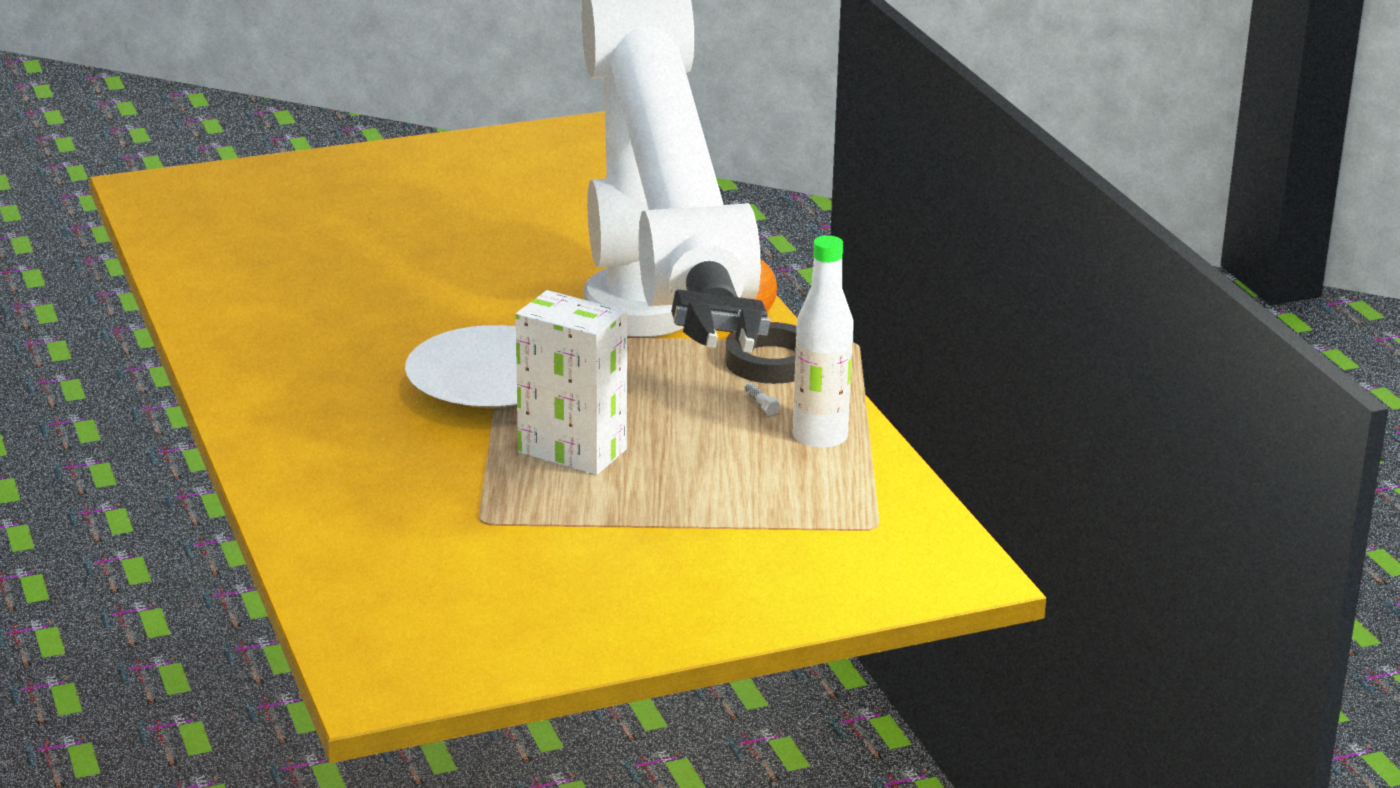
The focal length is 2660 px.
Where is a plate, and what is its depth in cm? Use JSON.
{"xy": [468, 366], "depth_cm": 301.5}
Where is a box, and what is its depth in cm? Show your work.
Position in the image: (571, 381)
Edge pixels: (570, 296), (570, 466)
Apparent size = 466 − 296 = 170 px
Real size ≈ 18.2 cm
Distance from the camera = focal length × real size ÷ apparent size = 2660 × 18.2 ÷ 170 = 284.8 cm
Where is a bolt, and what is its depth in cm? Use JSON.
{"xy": [764, 400], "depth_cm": 292.9}
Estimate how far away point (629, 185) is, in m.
3.039
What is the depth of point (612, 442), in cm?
282.7
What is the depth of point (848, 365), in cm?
284.3
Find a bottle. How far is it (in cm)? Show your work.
Position in the image: (823, 353)
Edge pixels: (796, 340), (851, 342)
Apparent size = √((851 − 796)² + (342 − 340)²) = 55 px
Real size ≈ 5.8 cm
Distance from the camera = focal length × real size ÷ apparent size = 2660 × 5.8 ÷ 55 = 280.5 cm
